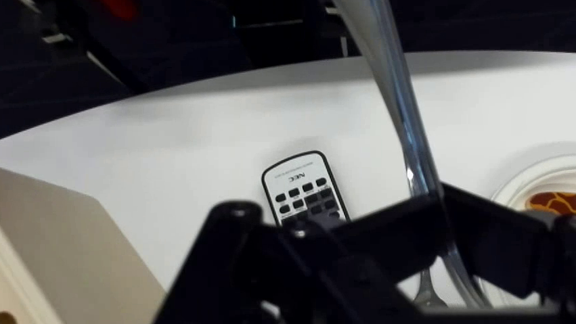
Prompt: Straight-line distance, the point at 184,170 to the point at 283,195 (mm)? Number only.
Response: 89

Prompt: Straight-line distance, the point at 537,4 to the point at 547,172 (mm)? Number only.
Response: 969

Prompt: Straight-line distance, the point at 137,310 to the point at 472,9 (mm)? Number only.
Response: 1097

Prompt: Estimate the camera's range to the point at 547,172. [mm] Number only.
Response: 342

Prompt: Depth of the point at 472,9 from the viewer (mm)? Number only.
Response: 1152

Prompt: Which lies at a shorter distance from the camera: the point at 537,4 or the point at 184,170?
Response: point at 184,170

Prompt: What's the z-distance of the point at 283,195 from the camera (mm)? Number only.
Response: 359

